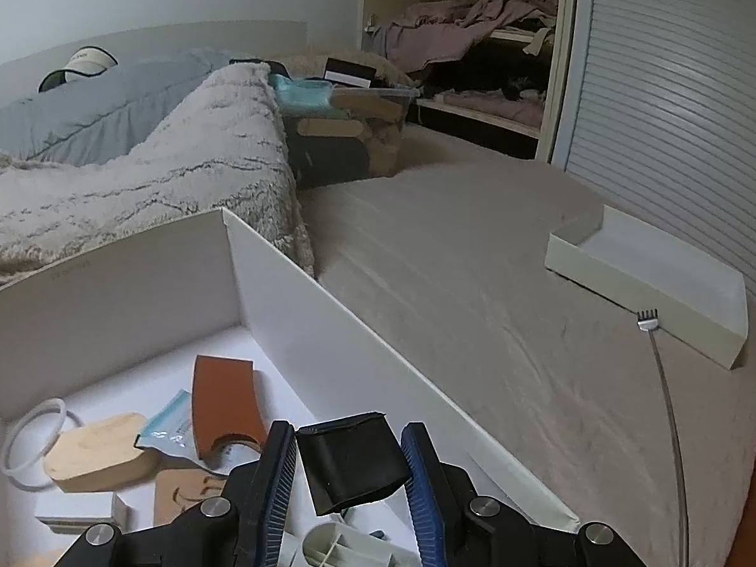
[request] If someone who confuses left with right were asked to point at the object on the right here, which would they point at, the long back-scratcher or the black pouch?
[reply] The black pouch.
[request] Towing the long back-scratcher and the black pouch away from the lens together, is the black pouch the trailing one?
[reply] Yes.
[request] Turning the picture 90 degrees anticlockwise into portrait, which half would hold the long back-scratcher, the top or bottom?
[reply] Top.
[request] To set a cup down right next to the brown case located at 226,405, which side of the image should it go on, left or right?
[reply] Left.
